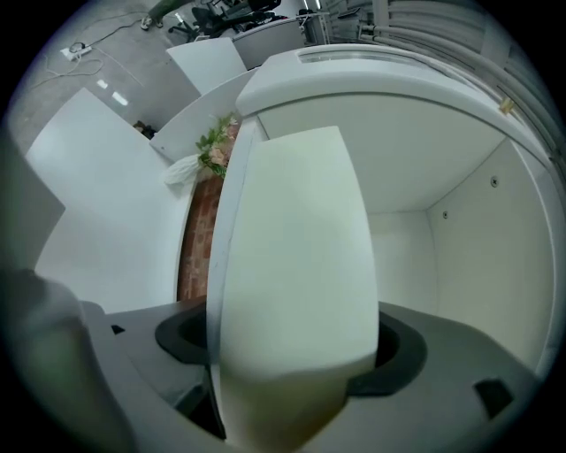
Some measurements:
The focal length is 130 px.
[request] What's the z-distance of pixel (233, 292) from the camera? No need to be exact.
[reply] roughly 61 mm
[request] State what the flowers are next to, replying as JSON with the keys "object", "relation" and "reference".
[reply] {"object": "flowers", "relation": "next to", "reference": "white tub-like basin"}
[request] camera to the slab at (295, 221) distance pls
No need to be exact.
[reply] roughly 64 mm
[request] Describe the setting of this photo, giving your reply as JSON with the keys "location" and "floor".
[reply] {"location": "indoors", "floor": "grey"}
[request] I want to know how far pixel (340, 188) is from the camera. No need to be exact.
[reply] roughly 63 mm
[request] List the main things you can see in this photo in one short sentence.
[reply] There is a pale slab-like object between dark gripper fingers, a white tub-like basin, a bunch of flowers, white panels, a brick-patterned strip and some cables on the floor.
